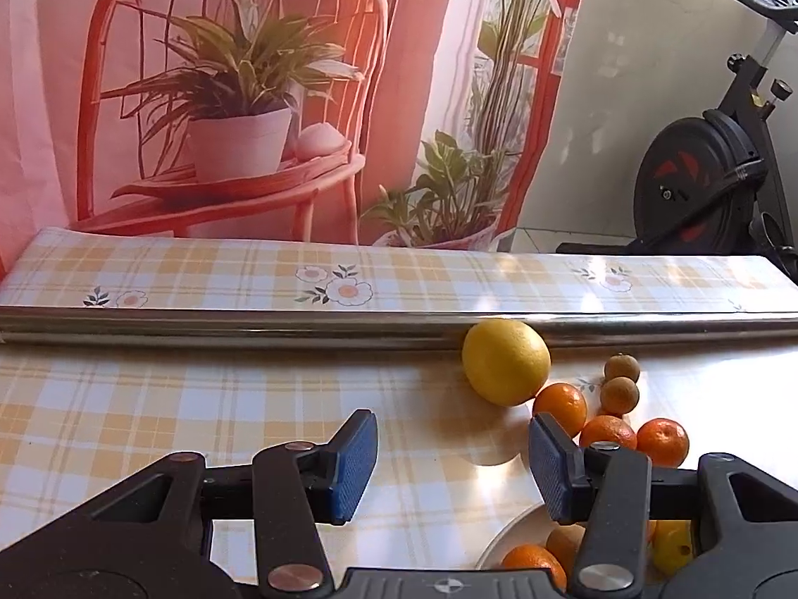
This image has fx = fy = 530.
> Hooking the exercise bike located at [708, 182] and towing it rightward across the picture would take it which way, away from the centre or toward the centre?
away from the centre
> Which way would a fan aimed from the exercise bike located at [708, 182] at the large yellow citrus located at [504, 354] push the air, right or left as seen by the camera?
left
